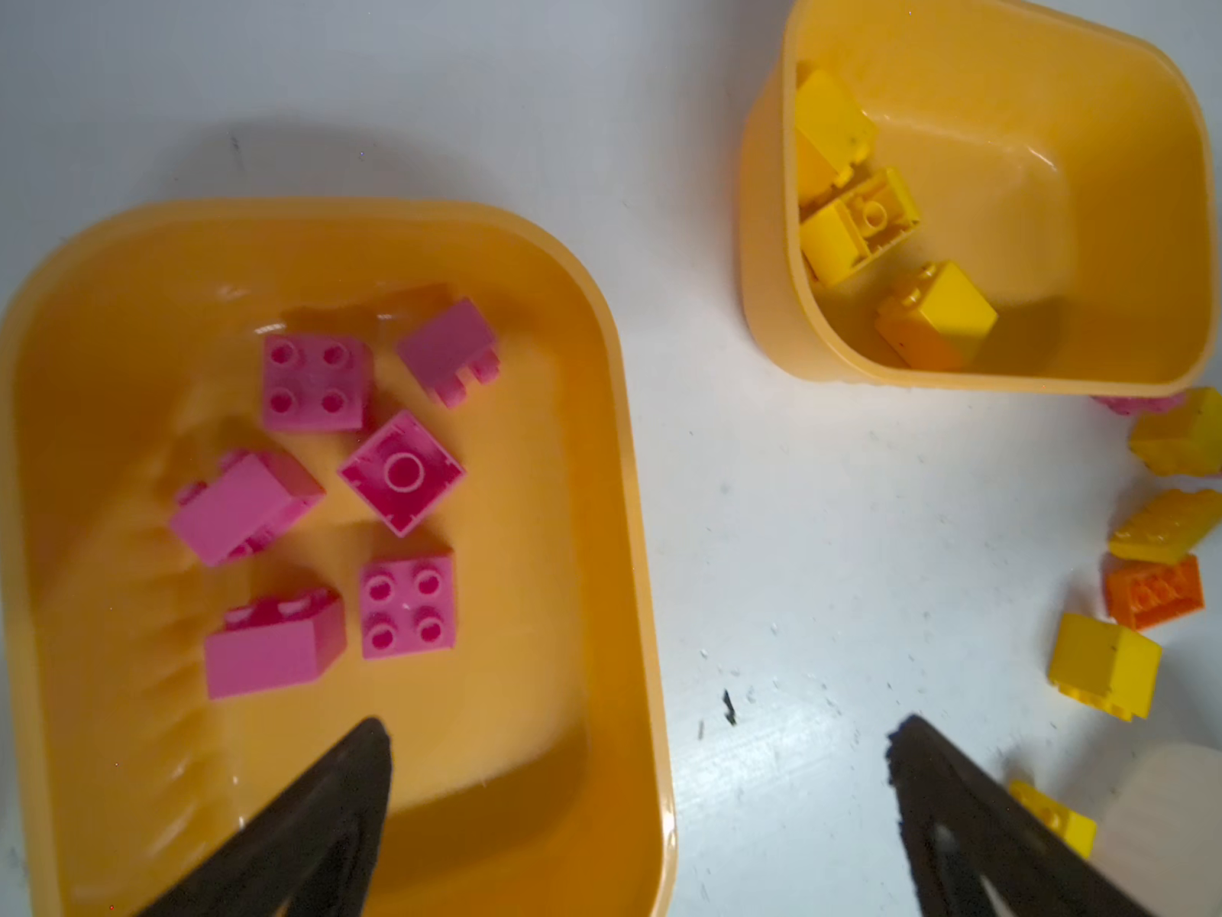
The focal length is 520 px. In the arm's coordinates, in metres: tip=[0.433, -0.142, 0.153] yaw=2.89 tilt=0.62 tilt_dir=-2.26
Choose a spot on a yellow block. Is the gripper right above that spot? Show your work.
Yellow block: at (1103, 666)
Where the gripper would land: (544, 604)
Error right in the picture: about 0.296 m
Error up in the picture: about -0.046 m
Picture right, in the arm's axes = (cos(yaw), sin(yaw)) = (cos(2.89), sin(2.89)) = (-0.969, 0.249)
Picture up, in the arm's axes = (-sin(yaw), cos(yaw)) = (-0.249, -0.969)
Move = error right * picture right + error up * picture up = 0.296 * (-0.969, 0.249) + (-0.046) * (-0.249, -0.969) = (-0.275, 0.118) m
Target = tip + move = (0.433, -0.142) + (-0.275, 0.118) = (0.158, -0.024) m
Length of the move = sqrt((-0.275)^2 + 0.118^2) = 0.299 m
Lined up (within 0.02 m)? 0.299 >= 0.02, so no
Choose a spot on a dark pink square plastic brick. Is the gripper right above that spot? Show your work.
Dark pink square plastic brick: at (410, 613)
Where the gripper would land: (544, 604)
Error right in the picture: about -0.051 m
Error up in the picture: about 0.002 m
Picture right, in the arm's axes = (cos(yaw), sin(yaw)) = (cos(2.89), sin(2.89)) = (-0.969, 0.249)
Picture up, in the arm's axes = (-sin(yaw), cos(yaw)) = (-0.249, -0.969)
Move = error right * picture right + error up * picture up = -0.051 * (-0.969, 0.249) + 0.002 * (-0.249, -0.969) = (0.049, -0.015) m
Target = tip + move = (0.433, -0.142) + (0.049, -0.015) = (0.482, -0.157) m
Length of the move = sqrt(0.049^2 + (-0.015)^2) = 0.051 m
Lined up (within 0.02 m)? 0.051 >= 0.02, so no
